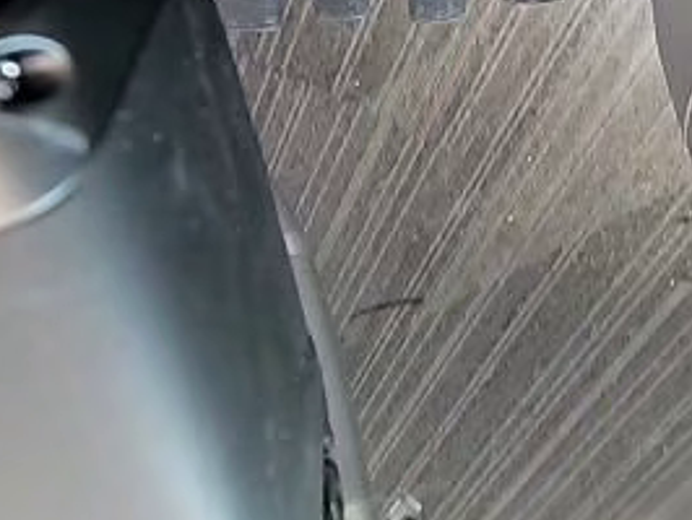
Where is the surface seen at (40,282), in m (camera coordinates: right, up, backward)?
(-0.020, -0.001, -0.053)

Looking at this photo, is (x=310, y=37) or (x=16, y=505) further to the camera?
(x=310, y=37)

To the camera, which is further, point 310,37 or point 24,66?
point 310,37

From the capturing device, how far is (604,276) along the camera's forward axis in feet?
2.623

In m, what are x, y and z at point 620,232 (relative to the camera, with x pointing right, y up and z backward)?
(0.270, 0.028, -0.766)

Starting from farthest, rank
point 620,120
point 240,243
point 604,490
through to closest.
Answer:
point 604,490
point 620,120
point 240,243

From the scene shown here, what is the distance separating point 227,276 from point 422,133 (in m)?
0.704

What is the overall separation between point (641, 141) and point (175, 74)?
71.1 centimetres

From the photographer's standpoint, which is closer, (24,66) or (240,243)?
(24,66)

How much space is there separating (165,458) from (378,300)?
0.828 metres

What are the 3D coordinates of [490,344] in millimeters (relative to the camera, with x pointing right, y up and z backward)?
(160, -91, -886)

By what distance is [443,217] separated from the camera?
0.805m

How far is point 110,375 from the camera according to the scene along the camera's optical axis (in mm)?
58

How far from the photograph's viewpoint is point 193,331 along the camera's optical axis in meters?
0.063

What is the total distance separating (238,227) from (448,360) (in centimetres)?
86.3

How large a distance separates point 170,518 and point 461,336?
2.749 feet

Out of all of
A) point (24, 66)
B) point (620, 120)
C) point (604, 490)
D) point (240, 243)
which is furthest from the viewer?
point (604, 490)

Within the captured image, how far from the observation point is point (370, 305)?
2.936 feet

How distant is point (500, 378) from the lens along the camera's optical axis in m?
0.911

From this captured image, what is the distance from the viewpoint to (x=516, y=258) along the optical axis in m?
0.812

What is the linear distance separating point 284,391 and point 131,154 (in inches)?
1.21

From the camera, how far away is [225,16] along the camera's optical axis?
12.4 centimetres

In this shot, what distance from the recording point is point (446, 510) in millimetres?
1065
